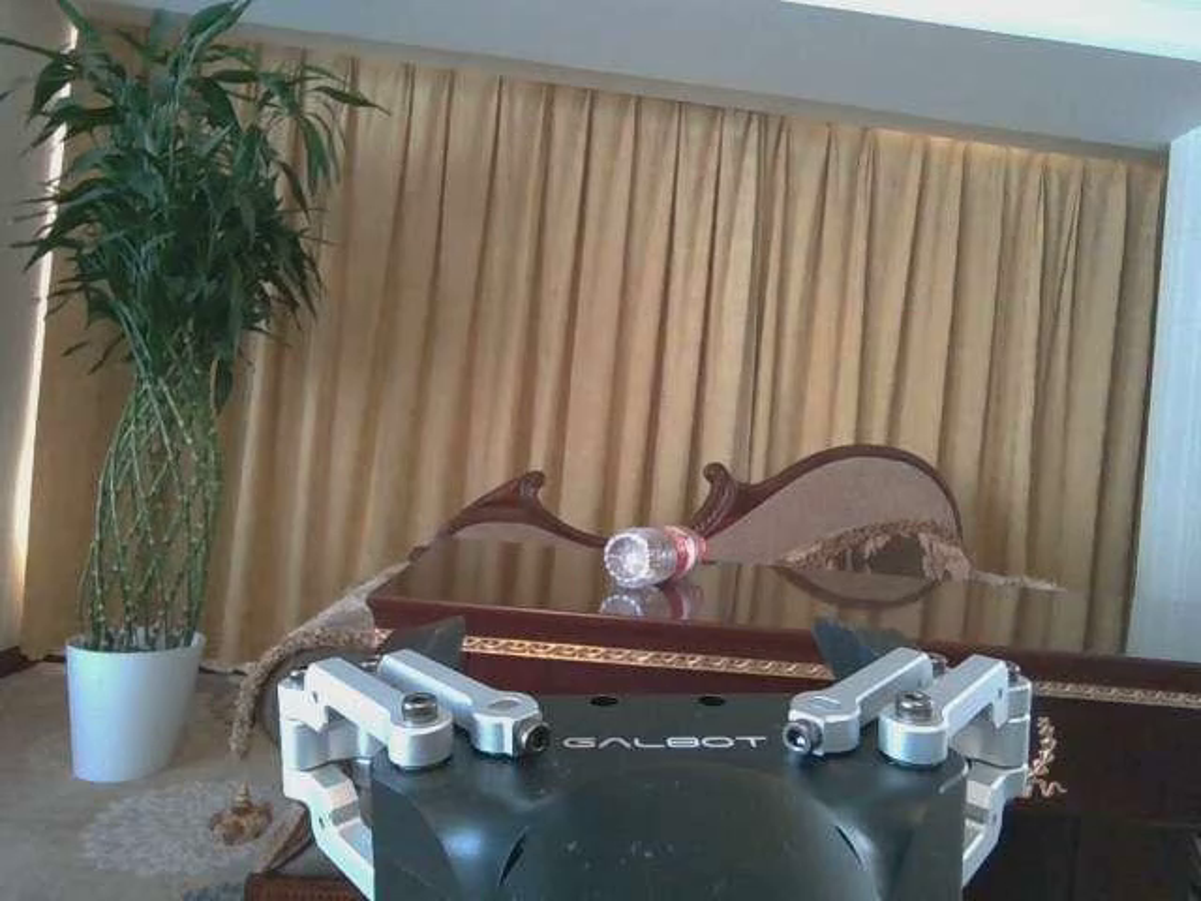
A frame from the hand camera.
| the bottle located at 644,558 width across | 0.06 m |
